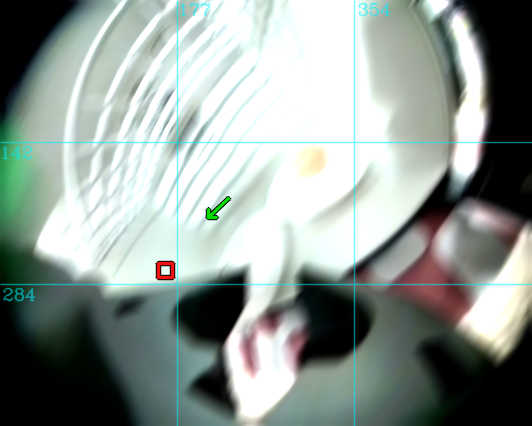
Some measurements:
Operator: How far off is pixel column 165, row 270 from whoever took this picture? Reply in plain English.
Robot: The distance from the camera to pixel column 165, row 270 comes out to 0.167 meters.
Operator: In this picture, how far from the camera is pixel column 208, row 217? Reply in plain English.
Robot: Along the camera's viewing axis, pixel column 208, row 217 is 0.279 meters out.
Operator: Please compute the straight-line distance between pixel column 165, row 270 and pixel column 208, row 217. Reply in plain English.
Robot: The actual distance between pixel column 165, row 270 and pixel column 208, row 217 is close to 0.146 meters.
